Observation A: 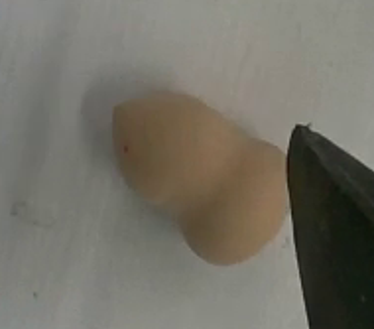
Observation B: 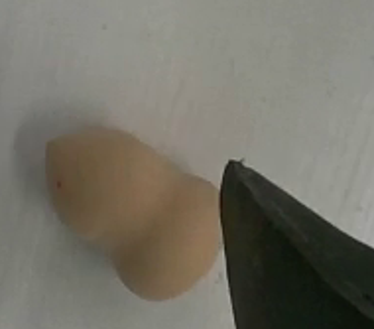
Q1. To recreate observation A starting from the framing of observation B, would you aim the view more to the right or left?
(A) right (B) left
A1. B

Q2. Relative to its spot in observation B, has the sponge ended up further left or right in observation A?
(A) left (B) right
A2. B

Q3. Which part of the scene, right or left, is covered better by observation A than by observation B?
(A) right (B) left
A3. B

